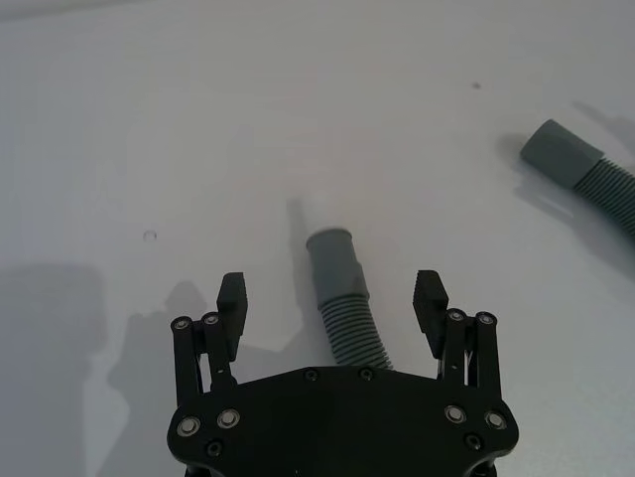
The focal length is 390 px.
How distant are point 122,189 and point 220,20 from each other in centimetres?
15.6

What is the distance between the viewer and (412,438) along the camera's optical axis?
0.09 m

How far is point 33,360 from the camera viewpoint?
178 millimetres

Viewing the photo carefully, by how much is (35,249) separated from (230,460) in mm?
169

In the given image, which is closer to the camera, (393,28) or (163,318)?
(163,318)

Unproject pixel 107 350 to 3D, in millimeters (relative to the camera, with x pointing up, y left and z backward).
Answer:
(-53, 101, -187)

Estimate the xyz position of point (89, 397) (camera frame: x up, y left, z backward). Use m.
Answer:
(-0.072, 0.105, -0.179)

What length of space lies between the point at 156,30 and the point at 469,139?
23.4 cm

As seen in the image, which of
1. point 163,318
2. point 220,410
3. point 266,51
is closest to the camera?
point 220,410

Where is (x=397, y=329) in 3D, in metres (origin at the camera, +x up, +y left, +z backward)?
(-0.046, -0.042, -0.204)

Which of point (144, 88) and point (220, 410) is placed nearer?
point (220, 410)

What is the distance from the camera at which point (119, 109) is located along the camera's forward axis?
0.24 m

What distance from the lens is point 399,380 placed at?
10.9cm

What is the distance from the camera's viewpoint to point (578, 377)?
212 millimetres

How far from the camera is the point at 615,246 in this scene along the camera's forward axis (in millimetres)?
254

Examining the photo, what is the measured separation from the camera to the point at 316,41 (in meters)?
0.29

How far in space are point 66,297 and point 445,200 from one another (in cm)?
21.9

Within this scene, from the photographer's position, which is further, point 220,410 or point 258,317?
point 258,317

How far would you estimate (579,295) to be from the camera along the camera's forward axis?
9.20 inches

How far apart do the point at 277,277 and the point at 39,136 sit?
0.16 metres

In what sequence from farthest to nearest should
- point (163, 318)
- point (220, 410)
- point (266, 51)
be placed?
1. point (266, 51)
2. point (163, 318)
3. point (220, 410)

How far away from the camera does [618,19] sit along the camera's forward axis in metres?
0.36
